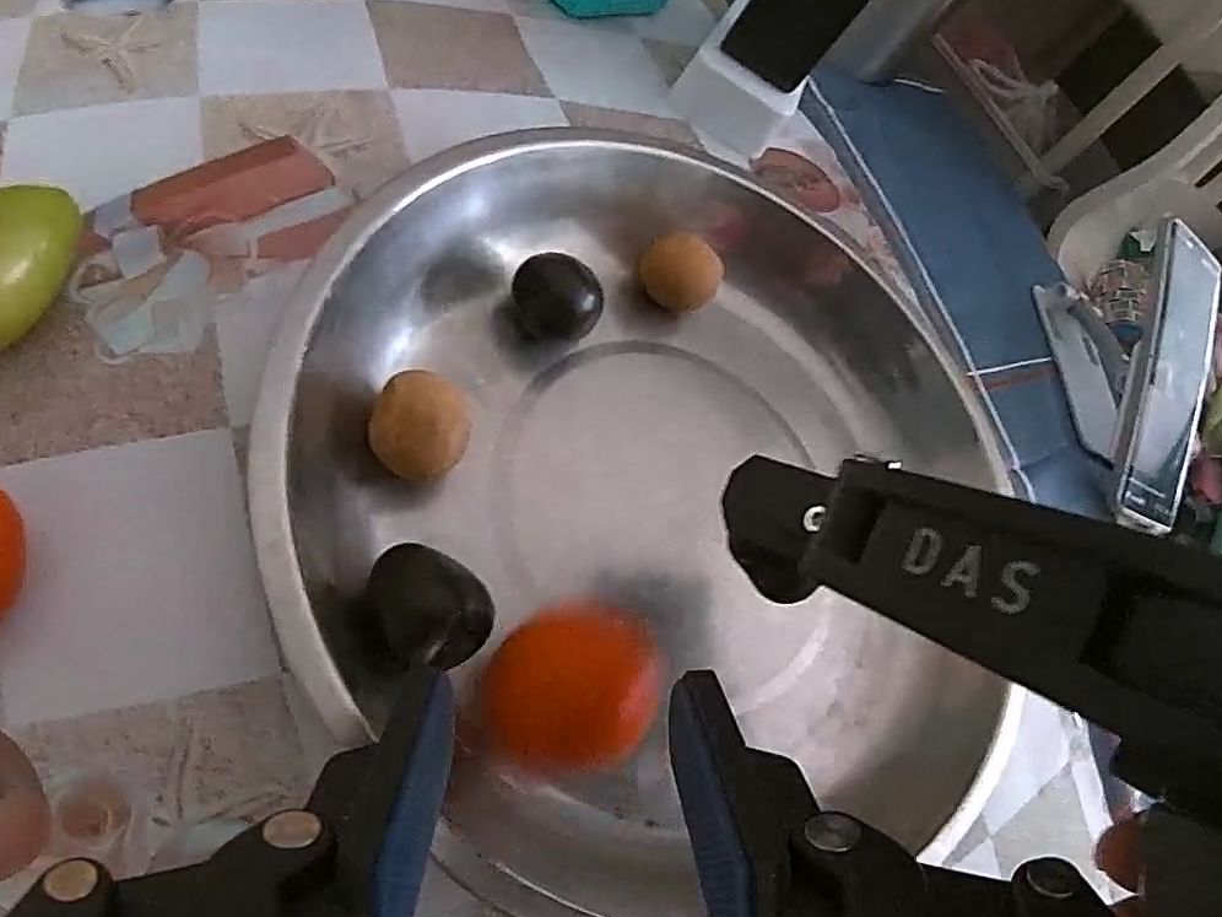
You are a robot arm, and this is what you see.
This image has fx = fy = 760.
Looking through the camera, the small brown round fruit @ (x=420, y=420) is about 17 centimetres away.
